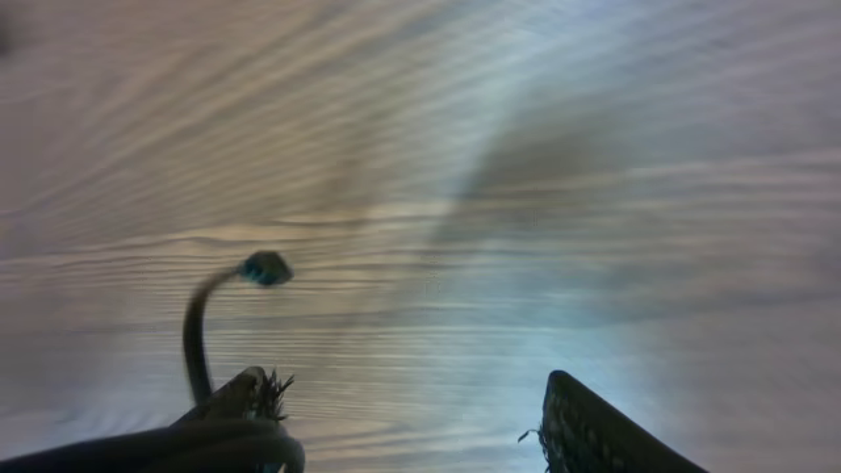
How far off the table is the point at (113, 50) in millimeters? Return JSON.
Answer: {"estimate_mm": 0}
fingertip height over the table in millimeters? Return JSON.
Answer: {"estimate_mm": 170}
